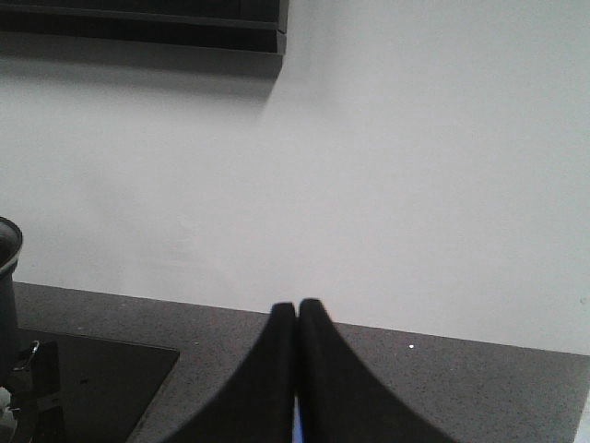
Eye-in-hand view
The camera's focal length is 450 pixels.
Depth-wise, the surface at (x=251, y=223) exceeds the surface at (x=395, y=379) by 3.5 inches.
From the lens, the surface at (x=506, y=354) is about 20.5 inches away.
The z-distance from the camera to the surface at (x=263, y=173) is 21.0 inches.
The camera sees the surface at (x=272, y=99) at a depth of 20.0 inches.
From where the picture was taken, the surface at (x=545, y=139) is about 19.4 inches away.
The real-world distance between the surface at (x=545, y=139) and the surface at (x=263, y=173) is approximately 12.3 inches.
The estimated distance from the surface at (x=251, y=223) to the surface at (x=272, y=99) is 5.9 inches.
